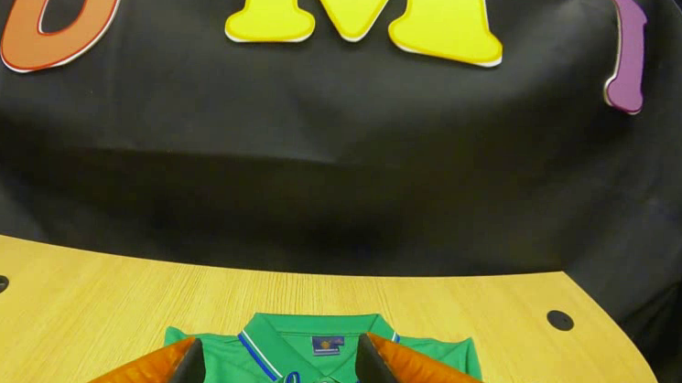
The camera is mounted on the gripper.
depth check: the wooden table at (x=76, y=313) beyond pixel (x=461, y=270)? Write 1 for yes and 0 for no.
0
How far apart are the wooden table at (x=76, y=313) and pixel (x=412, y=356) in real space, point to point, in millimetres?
about 364mm
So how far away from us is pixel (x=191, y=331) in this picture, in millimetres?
about 254mm
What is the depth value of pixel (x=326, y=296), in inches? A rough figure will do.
about 15in
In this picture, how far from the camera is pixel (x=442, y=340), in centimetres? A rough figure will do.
about 32cm
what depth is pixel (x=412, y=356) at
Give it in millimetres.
about 104mm
